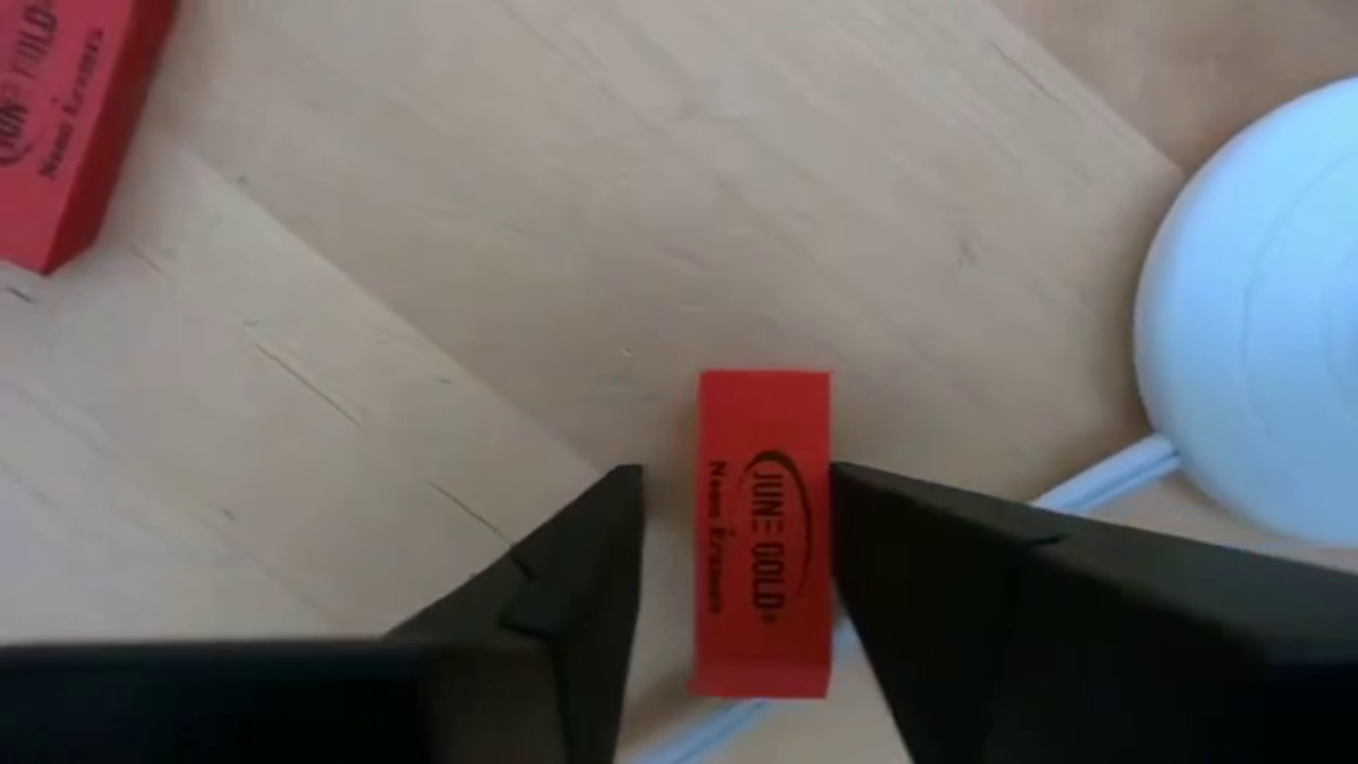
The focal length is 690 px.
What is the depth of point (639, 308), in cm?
10.0
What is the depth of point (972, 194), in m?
0.098
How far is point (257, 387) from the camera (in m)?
0.101
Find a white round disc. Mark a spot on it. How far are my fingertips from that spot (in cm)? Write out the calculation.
Where the fingertips would meet: at (743, 496), depth ≈ 10.9 cm
White round disc: at (1263, 338), depth ≈ 9.5 cm
Forward = object depth - fingertip depth = 9.5 - 10.9 = -1.4 cm
Right of the fingertips ≈ 7.1 cm
Down from the fingertips ≈ -2.4 cm
Total distance = sqrt(forward^2 + right^2 + down^2) = sqrt((-1.4)^2 + 7.1^2 + (-2.4)^2) = 7.6 cm
